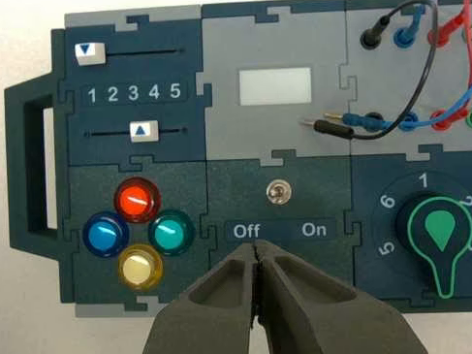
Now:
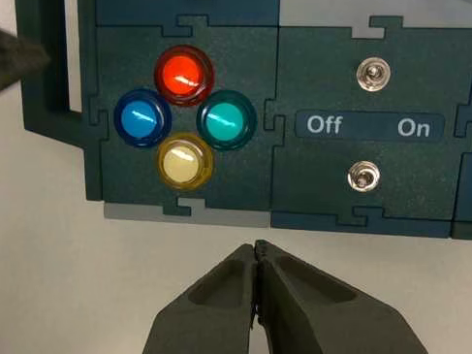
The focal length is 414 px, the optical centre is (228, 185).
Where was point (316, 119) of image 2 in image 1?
[240, 227]
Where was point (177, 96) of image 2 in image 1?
[133, 216]
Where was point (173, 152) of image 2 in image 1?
[131, 259]
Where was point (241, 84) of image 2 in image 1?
[181, 204]
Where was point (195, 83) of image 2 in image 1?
[146, 205]
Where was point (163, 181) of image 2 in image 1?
[123, 284]
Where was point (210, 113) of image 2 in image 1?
[158, 228]
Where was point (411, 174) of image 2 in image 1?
[317, 264]
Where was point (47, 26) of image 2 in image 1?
[30, 167]
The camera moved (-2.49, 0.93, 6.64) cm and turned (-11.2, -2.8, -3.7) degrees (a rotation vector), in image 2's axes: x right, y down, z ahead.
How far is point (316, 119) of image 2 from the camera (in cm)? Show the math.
Same point in image 1: (240, 227)
Lens distortion: small
Without the rotation = (240, 227) rotated by (11.2, 2.8, 3.7) degrees = (260, 147)
Shift in x = 260 - 316 = -56 px
Pixels from centre = 260 - 228 = 32 px
Depth = (focal length * move right - pixels from centre * move ahead) / shift = (414 * (-2.49) - 32 * 6.64) / (-56) = (-1030.86 - 212.48) / (-56) = -1243.34 / (-56) = 22.2 cm
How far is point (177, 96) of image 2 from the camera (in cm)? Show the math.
Same point in image 1: (133, 216)
Lens distortion: small
Without the rotation = (133, 216) rotated by (11.2, 2.8, 3.7) degrees = (154, 129)
Shift in y = 129 - 96 = 33 px
Pixels from centre = 129 - 185 = -56 px
Depth = (focal length * move down - pixels from centre * move ahead) / shift = (414 * 0.93 - (-56) * 6.64) / 33 = (385.02 - (-371.84)) / 33 = 756.86 / 33 = 22.9 cm
